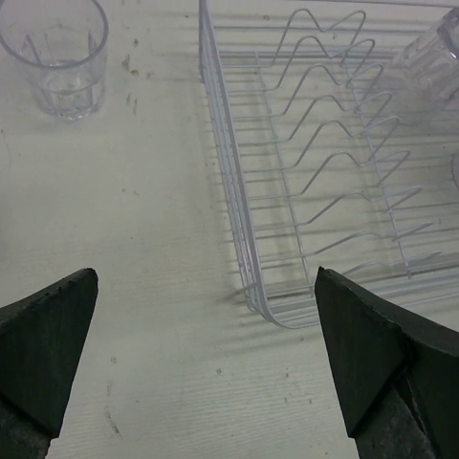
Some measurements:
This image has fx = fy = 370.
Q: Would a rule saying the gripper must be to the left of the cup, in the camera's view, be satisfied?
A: no
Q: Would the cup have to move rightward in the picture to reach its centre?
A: yes
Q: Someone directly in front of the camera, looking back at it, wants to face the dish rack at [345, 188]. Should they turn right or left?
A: left
